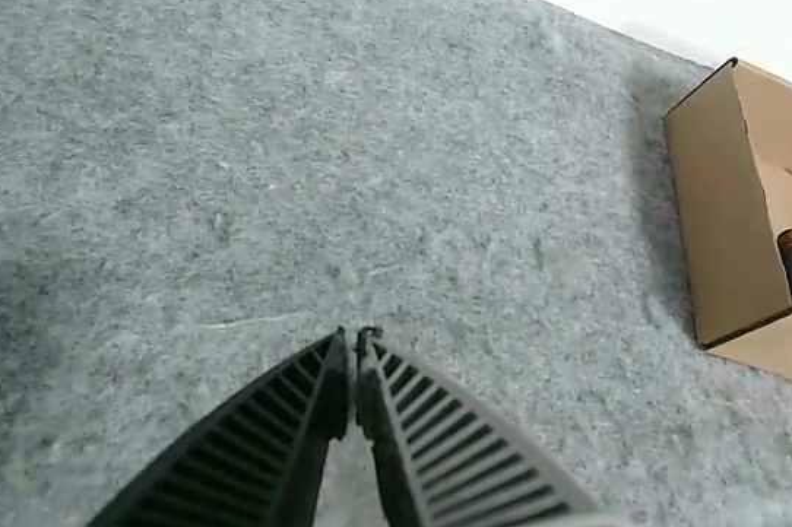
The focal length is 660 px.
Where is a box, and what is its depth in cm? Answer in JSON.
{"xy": [735, 117], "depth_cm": 33.0}
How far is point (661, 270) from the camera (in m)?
0.321
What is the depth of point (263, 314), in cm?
22.9
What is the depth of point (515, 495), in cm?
8.4
